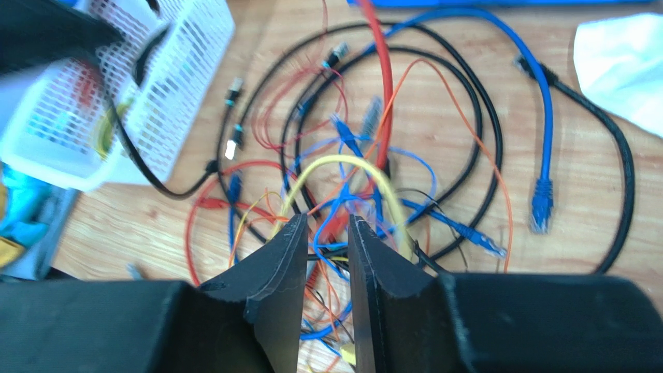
[INFO] required lateral move for the white cloth at (618, 48): right
[INFO] fingertip approach distance the white cloth at (618, 48) (millimetres): 188
